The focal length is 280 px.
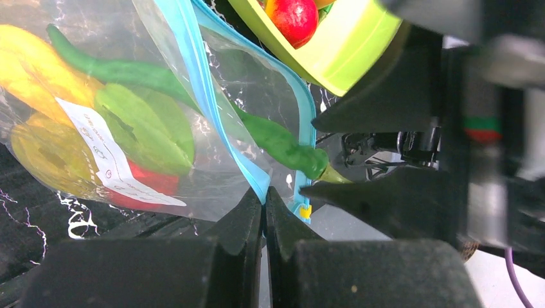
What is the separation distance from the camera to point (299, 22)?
0.325 m

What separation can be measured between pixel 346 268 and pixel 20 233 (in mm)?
362

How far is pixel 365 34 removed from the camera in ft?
1.466

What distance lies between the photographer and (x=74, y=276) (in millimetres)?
30

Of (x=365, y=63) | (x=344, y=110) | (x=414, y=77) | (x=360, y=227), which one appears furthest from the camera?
(x=360, y=227)

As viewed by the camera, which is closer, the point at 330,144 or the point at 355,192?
the point at 355,192

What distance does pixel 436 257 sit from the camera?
0.032 meters

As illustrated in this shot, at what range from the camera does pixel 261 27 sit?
0.306 m

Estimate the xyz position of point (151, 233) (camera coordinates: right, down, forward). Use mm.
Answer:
(-148, 98, 352)

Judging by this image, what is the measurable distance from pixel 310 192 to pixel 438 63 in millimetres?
91

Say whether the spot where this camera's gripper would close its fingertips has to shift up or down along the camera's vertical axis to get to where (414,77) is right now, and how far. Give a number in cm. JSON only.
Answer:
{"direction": "up", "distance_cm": 5.4}

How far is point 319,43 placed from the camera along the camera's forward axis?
16.97 inches

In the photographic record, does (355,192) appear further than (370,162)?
No

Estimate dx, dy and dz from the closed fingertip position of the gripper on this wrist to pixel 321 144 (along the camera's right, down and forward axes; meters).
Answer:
(0.095, -0.039, 0.334)

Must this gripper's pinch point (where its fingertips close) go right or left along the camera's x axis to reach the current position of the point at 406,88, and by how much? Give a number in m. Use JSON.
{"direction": "right", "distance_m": 0.070}

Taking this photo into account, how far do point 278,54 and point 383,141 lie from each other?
29.1 centimetres

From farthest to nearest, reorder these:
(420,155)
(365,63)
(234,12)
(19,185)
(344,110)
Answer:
(420,155) > (365,63) > (234,12) > (19,185) > (344,110)

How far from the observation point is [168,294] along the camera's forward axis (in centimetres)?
2.9

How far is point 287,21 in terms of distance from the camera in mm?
320

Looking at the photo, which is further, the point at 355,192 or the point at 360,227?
the point at 360,227

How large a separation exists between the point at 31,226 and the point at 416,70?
362 mm

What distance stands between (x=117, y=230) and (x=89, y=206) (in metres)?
0.044

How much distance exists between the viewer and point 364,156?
552 mm

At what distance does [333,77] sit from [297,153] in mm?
272

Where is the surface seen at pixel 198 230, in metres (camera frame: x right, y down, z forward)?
(-0.097, 0.103, 0.388)

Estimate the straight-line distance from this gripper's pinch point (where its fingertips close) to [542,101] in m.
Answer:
0.114

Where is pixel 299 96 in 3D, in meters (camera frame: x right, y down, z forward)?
(0.019, -0.036, 0.166)
